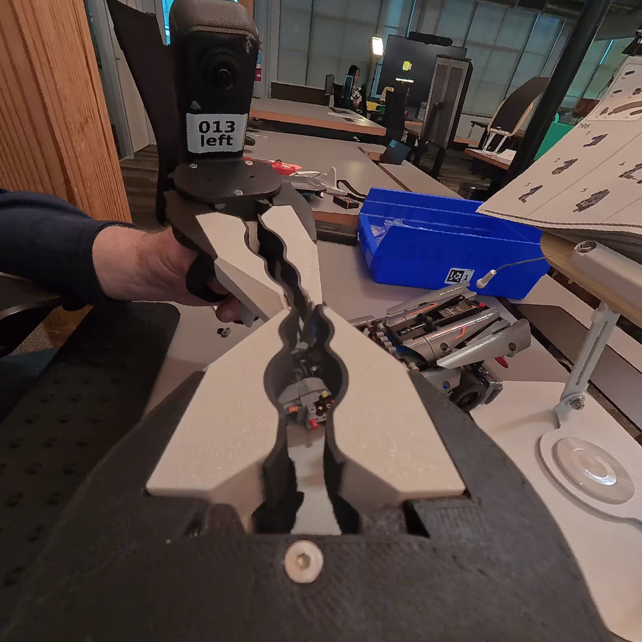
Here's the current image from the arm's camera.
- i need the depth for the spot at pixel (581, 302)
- Approximately 606mm.
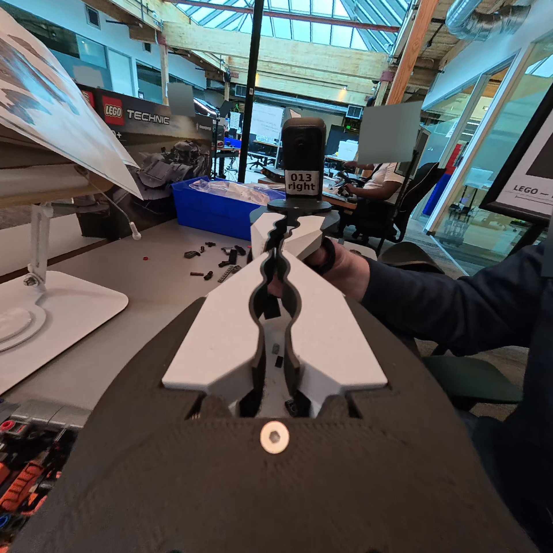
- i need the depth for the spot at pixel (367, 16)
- Approximately 4749mm.
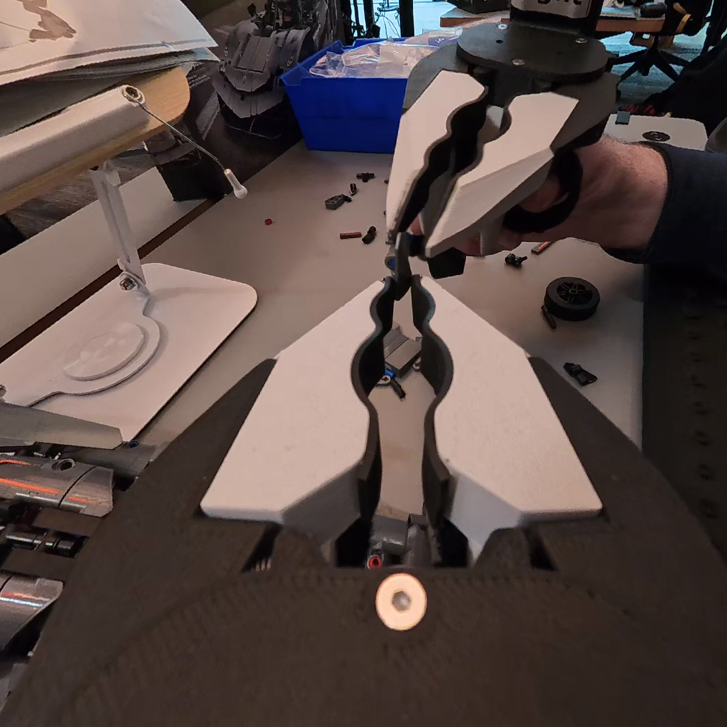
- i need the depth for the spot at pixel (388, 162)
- Approximately 544mm.
